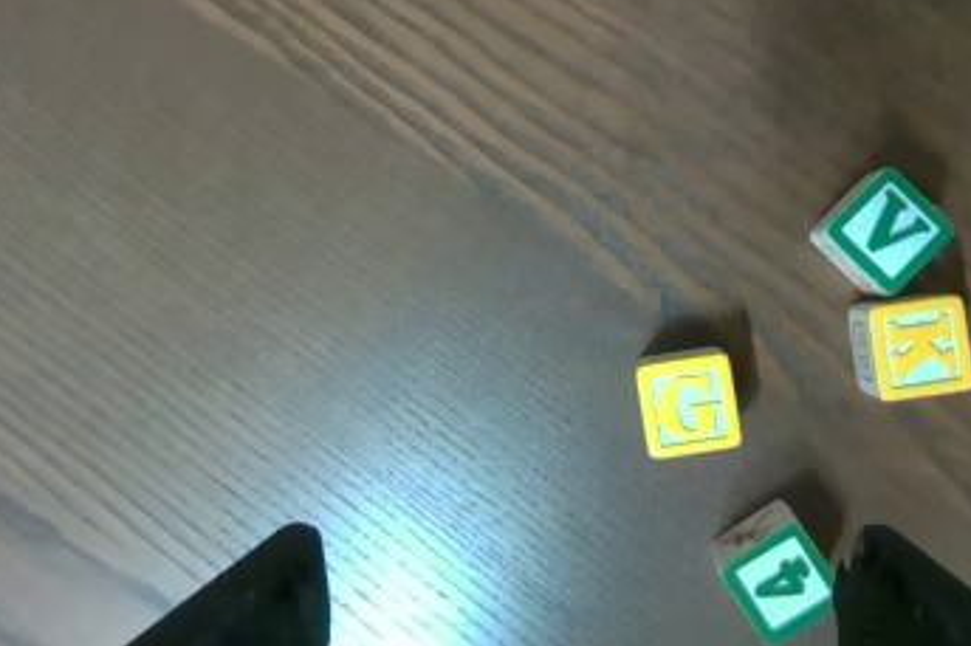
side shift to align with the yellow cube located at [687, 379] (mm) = right 36
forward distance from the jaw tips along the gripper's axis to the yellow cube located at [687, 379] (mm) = 175
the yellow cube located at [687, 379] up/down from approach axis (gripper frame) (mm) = down 92
